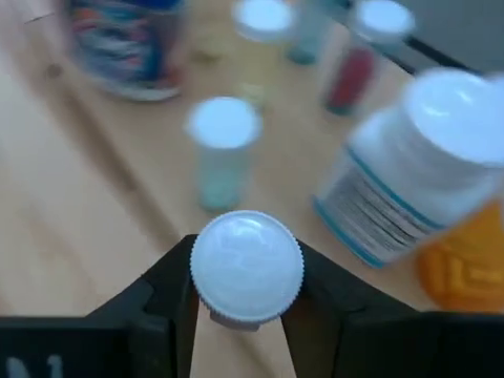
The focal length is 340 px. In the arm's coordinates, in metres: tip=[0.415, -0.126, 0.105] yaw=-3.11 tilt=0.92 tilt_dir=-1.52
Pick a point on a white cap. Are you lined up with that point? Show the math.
White cap: at (247, 268)
Where the gripper would land if lowered vertically: (235, 250)
Error right in the picture ≈ 0.001 m
Error up in the picture ≈ -0.015 m
Picture right, in the arm's axes = (cos(yaw), sin(yaw)) = (cos(-3.11), sin(-3.11)) = (-1.000, -0.032)
Picture up, in the arm's axes = (-sin(yaw), cos(yaw)) = (0.032, -1.000)
Move = error right * picture right + error up * picture up = 0.001 * (-1.000, -0.032) + (-0.015) * (0.032, -1.000) = (-0.001, 0.015) m
Target = tip + move = (0.415, -0.126) + (-0.001, 0.015) = (0.414, -0.111) m
Length of the move = sqrt((-0.001)^2 + 0.015^2) = 0.015 m
Lined up (within 0.02 m)? 0.015 < 0.02, so yes
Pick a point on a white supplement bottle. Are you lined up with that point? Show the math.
White supplement bottle: at (429, 153)
Where the gripper would land if lowered vertically: (235, 250)
Error right in the picture ≈ 0.062 m
Error up in the picture ≈ 0.026 m
Picture right, in the arm's axes = (cos(yaw), sin(yaw)) = (cos(-3.11), sin(-3.11)) = (-1.000, -0.032)
Picture up, in the arm's axes = (-sin(yaw), cos(yaw)) = (0.032, -1.000)
Move = error right * picture right + error up * picture up = 0.062 * (-1.000, -0.032) + 0.026 * (0.032, -1.000) = (-0.061, -0.028) m
Target = tip + move = (0.415, -0.126) + (-0.061, -0.028) = (0.354, -0.154) m
Length of the move = sqrt((-0.061)^2 + (-0.028)^2) = 0.067 m
Lined up (within 0.02 m)? 0.067 >= 0.02, so no
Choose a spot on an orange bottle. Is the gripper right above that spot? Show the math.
Orange bottle: at (476, 263)
Where the gripper would land if lowered vertically: (235, 250)
Error right in the picture ≈ 0.101 m
Error up in the picture ≈ 0.007 m (as if seen from straight overhead; perspective puts the point's pixel below the landing spot)
Picture right, in the arm's axes = (cos(yaw), sin(yaw)) = (cos(-3.11), sin(-3.11)) = (-1.000, -0.032)
Picture up, in the arm's axes = (-sin(yaw), cos(yaw)) = (0.032, -1.000)
Move = error right * picture right + error up * picture up = 0.101 * (-1.000, -0.032) + 0.007 * (0.032, -1.000) = (-0.101, -0.010) m
Target = tip + move = (0.415, -0.126) + (-0.101, -0.010) = (0.314, -0.136) m
Length of the move = sqrt((-0.101)^2 + (-0.010)^2) = 0.101 m
Lined up (within 0.02 m)? 0.101 >= 0.02, so no
